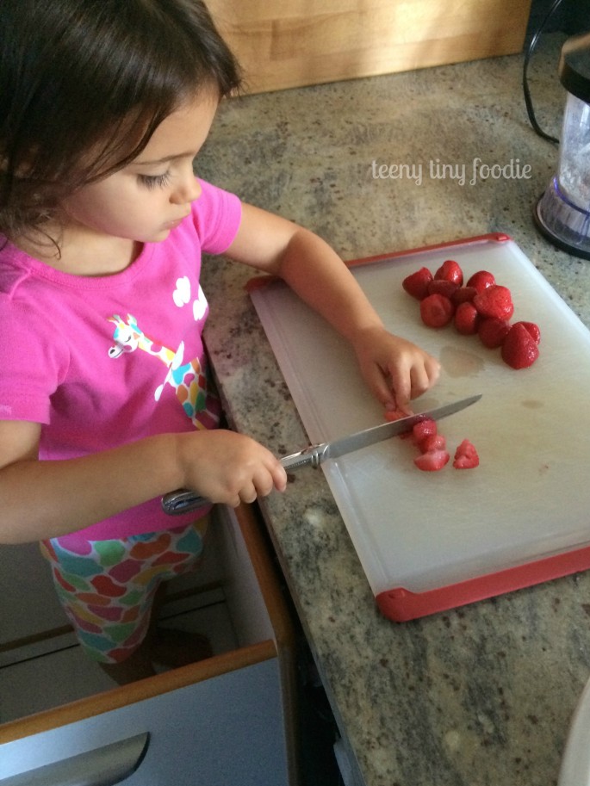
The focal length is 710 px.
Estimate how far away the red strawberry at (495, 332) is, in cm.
72.9
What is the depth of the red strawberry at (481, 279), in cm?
77.0
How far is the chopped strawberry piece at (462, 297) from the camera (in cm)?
75.2
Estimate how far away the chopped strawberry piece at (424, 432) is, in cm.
64.6
